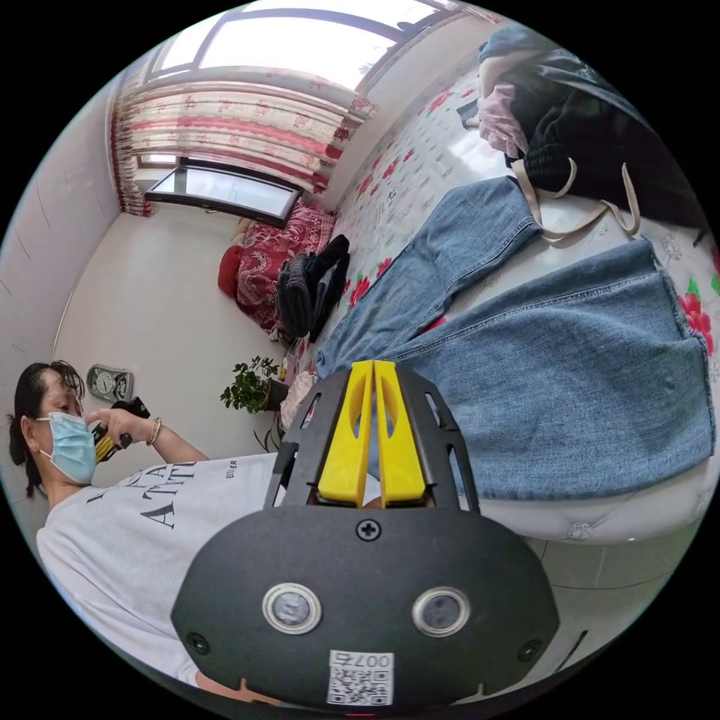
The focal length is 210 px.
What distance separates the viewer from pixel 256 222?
1.53m

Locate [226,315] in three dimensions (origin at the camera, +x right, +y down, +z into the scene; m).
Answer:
(-1.297, -0.495, 1.748)

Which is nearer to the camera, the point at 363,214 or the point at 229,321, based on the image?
the point at 363,214

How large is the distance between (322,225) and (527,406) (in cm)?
209.0

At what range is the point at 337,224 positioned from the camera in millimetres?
1619

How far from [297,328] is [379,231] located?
643 millimetres

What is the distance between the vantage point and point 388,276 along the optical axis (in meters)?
0.61

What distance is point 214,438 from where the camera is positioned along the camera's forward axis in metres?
1.48

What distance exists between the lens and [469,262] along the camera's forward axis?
0.32m

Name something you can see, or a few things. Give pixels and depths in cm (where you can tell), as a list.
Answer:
- blue jeans [555, 360]
- black bag [307, 289]: 95.1 cm
- flowered bed [420, 157]

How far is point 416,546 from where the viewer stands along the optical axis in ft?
0.13

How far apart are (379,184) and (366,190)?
27.0cm

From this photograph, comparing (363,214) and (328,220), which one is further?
(328,220)

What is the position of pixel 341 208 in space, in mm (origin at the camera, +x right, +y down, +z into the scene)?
(-188, -1489, 1645)

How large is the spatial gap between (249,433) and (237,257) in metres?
1.54

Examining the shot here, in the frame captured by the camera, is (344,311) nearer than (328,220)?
Yes

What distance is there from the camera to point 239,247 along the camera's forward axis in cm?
152.2

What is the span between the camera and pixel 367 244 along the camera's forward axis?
2.873 feet
